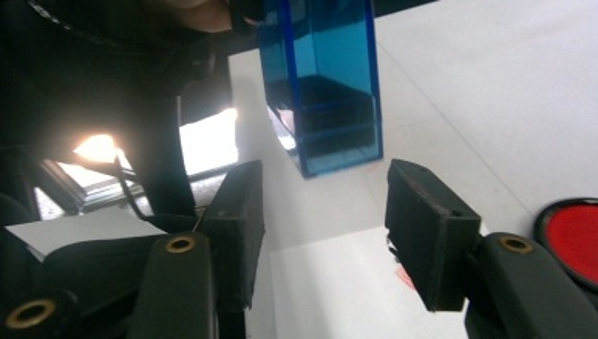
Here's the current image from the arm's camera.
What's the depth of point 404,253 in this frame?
Roughly 9.6 centimeters.
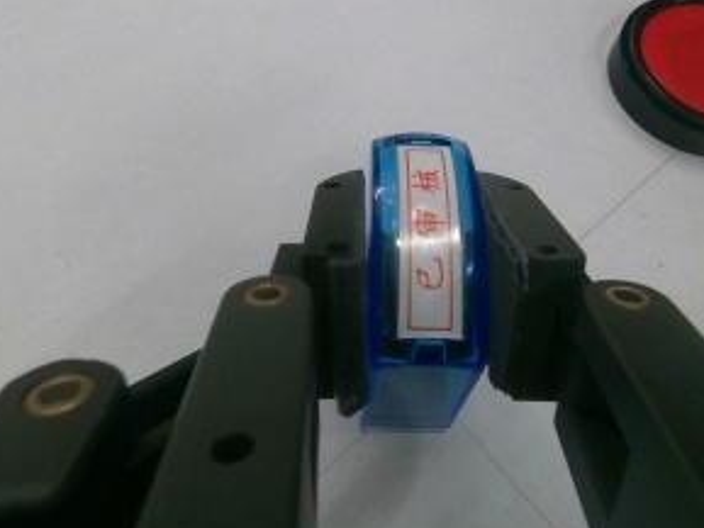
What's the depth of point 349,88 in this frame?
Roughly 18.8 centimeters.
